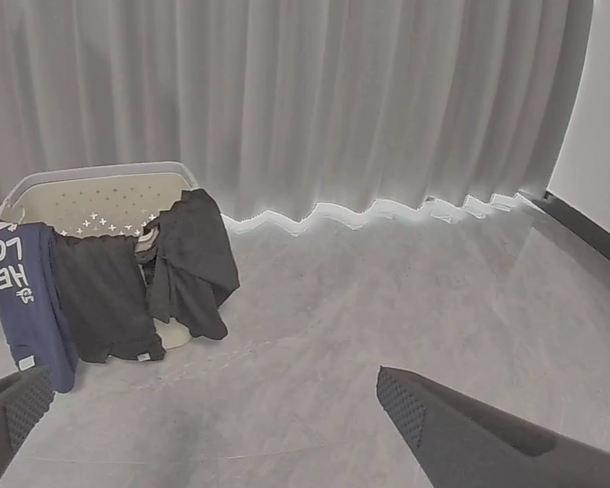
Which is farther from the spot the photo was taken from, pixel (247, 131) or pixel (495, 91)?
pixel (495, 91)
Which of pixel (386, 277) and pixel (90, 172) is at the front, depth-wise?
pixel (90, 172)
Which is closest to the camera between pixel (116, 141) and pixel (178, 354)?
pixel (178, 354)
